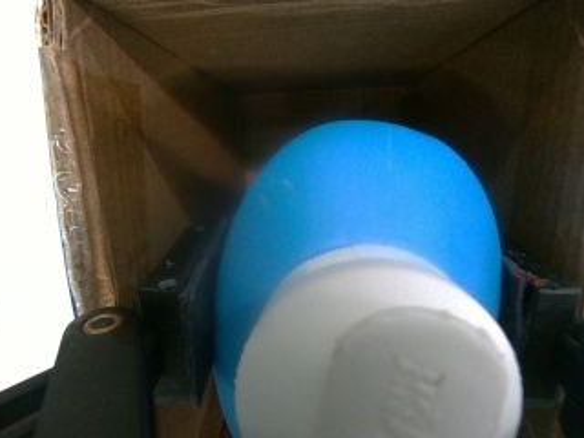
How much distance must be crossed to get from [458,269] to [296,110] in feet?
0.593

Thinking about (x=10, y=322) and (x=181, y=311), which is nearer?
(x=181, y=311)

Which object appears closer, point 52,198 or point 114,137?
point 114,137

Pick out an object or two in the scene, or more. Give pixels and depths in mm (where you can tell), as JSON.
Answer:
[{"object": "white cap", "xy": [387, 356], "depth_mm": 50}, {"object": "blue bottle", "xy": [369, 247]}]

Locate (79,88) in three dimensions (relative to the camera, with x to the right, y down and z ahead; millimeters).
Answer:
(-38, -23, 71)

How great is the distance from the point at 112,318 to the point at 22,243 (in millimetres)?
256

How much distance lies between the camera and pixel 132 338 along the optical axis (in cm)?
6.4

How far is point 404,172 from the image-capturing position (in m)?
0.074

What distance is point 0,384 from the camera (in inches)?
11.63

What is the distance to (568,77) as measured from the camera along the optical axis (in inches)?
3.04

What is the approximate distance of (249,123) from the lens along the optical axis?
0.237 m

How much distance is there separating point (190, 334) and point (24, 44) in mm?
261

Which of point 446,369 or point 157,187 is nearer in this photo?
point 446,369

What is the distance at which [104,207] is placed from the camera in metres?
0.078

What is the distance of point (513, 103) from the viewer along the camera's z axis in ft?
0.282

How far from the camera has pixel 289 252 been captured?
72 mm

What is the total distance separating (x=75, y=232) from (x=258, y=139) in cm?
17.5

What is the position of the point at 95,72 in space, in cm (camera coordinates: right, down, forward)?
(-3.7, -2.8, 7.6)
